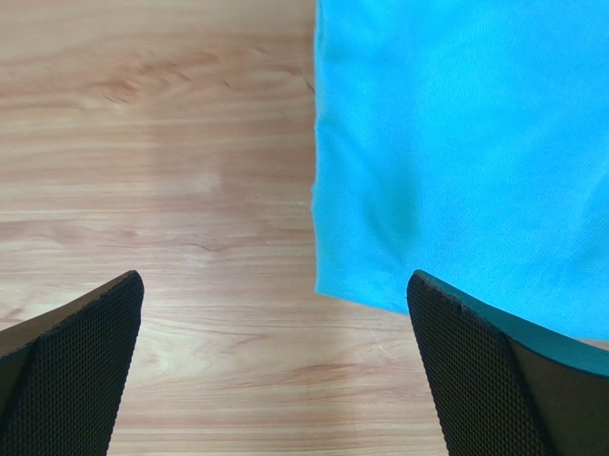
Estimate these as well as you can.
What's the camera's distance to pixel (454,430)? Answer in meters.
About 0.113 meters.
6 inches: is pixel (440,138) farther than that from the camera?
yep
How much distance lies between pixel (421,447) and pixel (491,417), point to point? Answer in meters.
approx 0.239 meters
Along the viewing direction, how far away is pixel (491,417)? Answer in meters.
About 0.093 meters.
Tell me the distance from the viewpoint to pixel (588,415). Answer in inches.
The depth is 2.5 inches.
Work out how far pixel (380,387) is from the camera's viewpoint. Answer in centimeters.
Maybe 30.1 centimeters.
